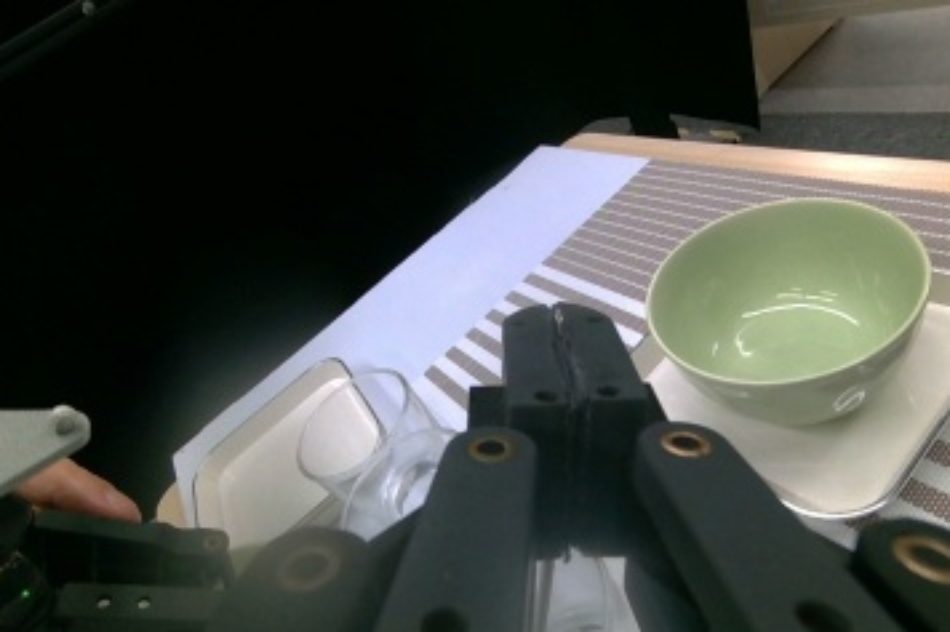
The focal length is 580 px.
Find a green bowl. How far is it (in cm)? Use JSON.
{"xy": [791, 292], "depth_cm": 31.5}
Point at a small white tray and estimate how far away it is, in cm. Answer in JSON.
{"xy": [836, 465], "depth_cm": 26.1}
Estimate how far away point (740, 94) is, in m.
1.439
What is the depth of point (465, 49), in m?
1.399
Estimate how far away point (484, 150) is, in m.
1.516
